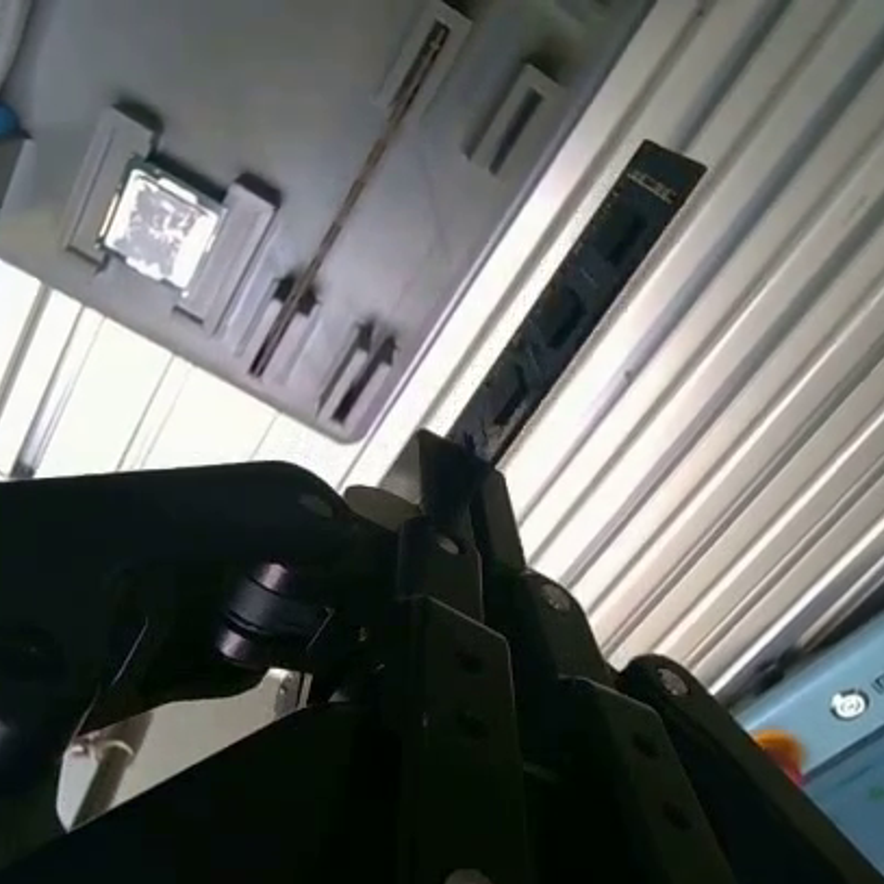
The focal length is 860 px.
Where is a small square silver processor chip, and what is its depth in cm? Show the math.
Position in the image: (161, 222)
Opposite edges: (115, 202), (206, 253)
Apparent size = √((206 − 115)² + (253 − 202)²) = 104 px
Actual size ≈ 3.6 cm
Distance = focal length × actual size / apparent size = 860 × 3.6 / 104 = 29.8 cm
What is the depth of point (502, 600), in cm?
12.4
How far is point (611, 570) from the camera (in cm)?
39.7
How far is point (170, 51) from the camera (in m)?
0.288
